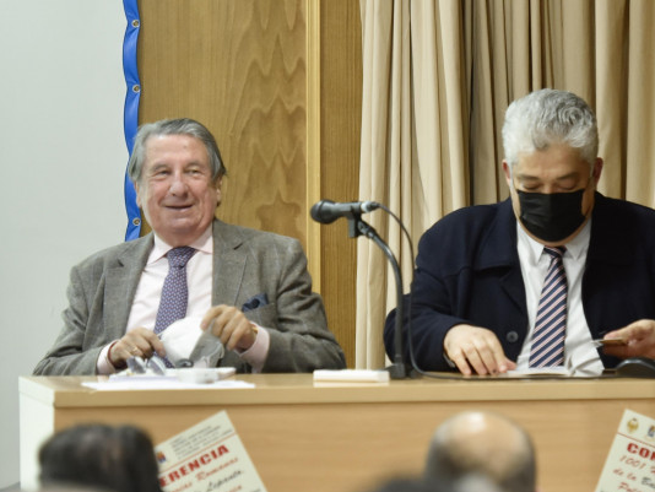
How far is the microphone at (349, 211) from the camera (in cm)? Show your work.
Edges: (310, 208), (379, 208)
Real span parallel to the image plane ≈ 11.3 cm
Span in the image = 379 - 310 = 69 px
Focal length ≈ 3430 px
Depth = focal length · real span / span in the image = 3430 · 11.3 / 69 = 561.7 cm
